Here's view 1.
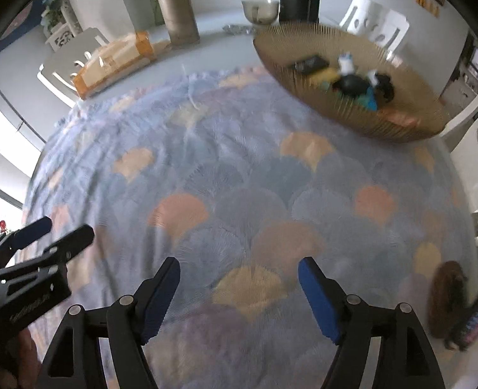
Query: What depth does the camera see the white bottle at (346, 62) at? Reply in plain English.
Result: It's about 19.2 cm away.
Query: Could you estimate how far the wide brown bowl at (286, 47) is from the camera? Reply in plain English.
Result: Its depth is about 22.5 cm.
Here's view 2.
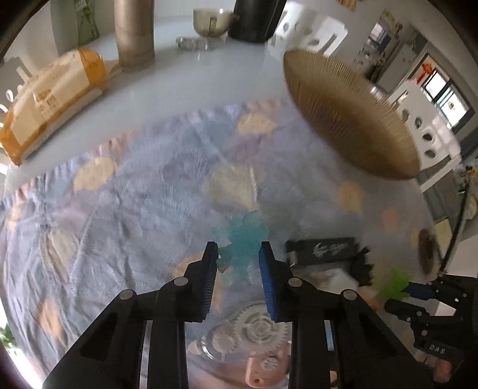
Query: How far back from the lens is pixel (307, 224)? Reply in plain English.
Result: Pixel (307, 224) sits about 16.9 cm away.
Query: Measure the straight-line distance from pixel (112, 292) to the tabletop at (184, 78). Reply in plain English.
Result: Straight line: 28.8 cm.
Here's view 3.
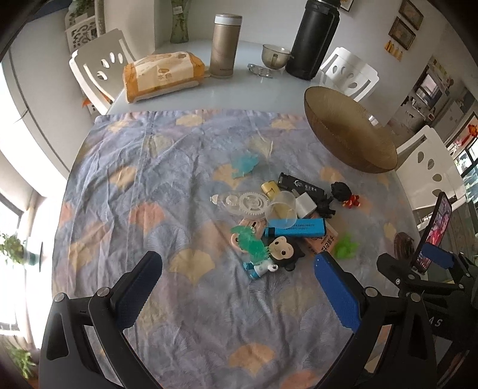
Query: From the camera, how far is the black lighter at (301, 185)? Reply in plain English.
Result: 27.8 cm, roughly.
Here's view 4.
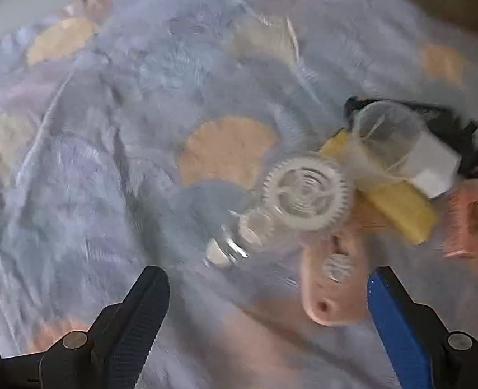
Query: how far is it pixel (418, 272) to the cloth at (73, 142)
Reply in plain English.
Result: Best guess: 20.8 cm.
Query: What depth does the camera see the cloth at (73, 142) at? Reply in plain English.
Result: Close to 17.6 cm.
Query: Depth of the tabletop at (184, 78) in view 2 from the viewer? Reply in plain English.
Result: About 22.9 cm from the camera.
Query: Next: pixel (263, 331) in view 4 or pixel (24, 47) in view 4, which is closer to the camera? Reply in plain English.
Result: Pixel (263, 331) in view 4, by the look of it.
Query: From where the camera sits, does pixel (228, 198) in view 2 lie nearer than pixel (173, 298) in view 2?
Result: no
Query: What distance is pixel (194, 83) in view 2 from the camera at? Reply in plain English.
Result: I'd estimate 22.6 cm.
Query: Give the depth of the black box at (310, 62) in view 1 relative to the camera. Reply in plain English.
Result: Maybe 19.2 cm.
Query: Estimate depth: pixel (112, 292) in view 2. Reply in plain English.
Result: The camera is 10.8 cm from pixel (112, 292) in view 2.
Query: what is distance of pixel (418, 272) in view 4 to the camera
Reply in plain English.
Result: Its depth is about 17.2 cm.
